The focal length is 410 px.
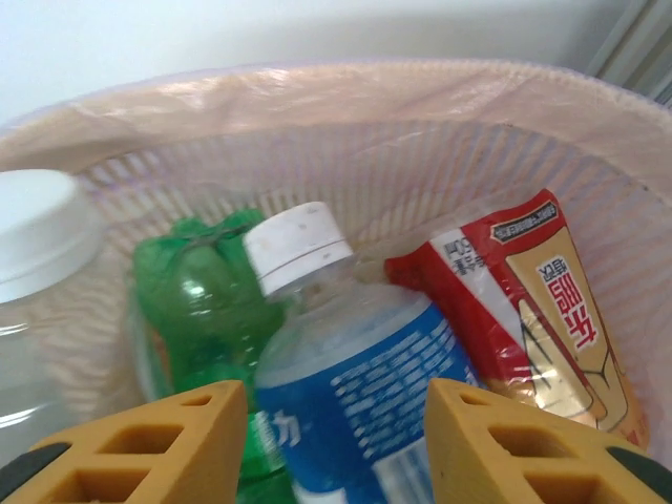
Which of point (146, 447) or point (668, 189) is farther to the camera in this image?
point (668, 189)

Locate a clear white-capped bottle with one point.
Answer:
[32,232]

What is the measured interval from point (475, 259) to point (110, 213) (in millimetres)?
147

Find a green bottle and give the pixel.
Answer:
(194, 295)

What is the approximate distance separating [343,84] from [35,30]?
353mm

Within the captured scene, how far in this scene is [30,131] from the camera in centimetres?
13.9

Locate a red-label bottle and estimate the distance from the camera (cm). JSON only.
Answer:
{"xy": [525, 305], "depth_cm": 12.5}

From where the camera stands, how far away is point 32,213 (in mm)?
101

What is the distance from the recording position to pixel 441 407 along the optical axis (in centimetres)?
8.1

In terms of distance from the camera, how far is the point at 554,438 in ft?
0.22

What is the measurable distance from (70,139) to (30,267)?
0.225 feet

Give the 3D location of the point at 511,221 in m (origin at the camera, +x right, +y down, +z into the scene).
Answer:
(0.057, -0.009, 0.131)

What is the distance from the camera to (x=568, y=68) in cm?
36.9

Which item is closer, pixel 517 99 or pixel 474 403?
pixel 474 403

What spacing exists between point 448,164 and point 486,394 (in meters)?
0.10

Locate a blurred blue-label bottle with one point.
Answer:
[347, 379]

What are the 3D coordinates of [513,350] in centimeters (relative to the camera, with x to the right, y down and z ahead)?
(5.5, 3.1, 12.5)

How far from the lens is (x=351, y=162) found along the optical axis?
186 mm

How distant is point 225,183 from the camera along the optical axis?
18.7 centimetres

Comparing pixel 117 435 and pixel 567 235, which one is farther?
pixel 567 235

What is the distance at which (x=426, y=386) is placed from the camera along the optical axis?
4.51 inches
